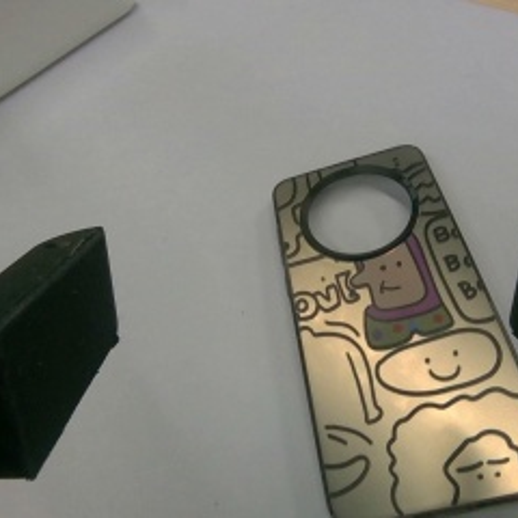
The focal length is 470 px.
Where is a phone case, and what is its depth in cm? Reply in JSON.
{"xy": [434, 439], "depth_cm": 16.2}
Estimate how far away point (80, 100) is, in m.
0.36
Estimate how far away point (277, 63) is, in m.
0.32
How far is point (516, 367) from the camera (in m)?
0.17
